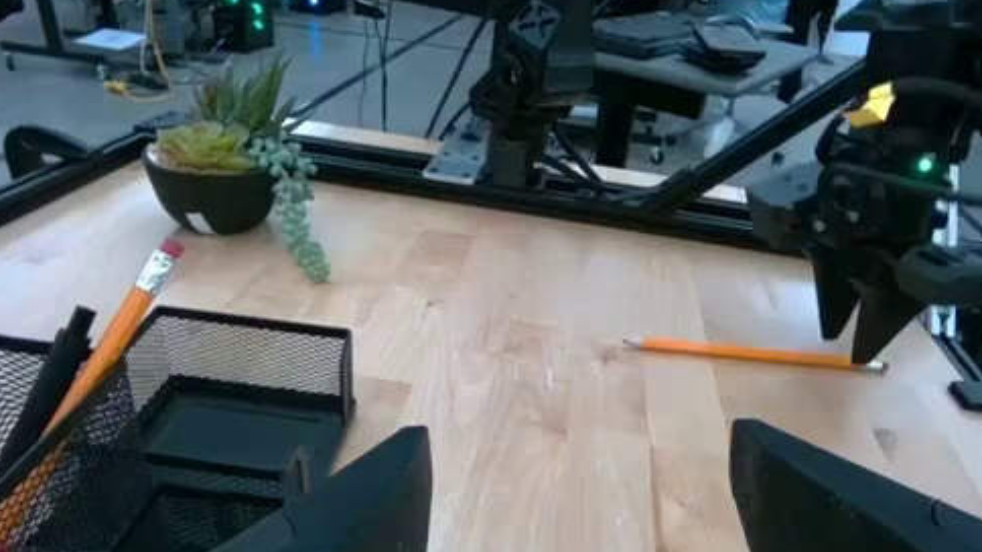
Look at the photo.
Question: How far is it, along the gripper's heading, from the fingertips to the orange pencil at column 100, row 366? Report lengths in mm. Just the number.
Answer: 103

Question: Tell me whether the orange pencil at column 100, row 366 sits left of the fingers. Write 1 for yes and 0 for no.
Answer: 1

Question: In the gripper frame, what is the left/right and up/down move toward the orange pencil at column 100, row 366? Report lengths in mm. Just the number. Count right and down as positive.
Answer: [-147, 29]

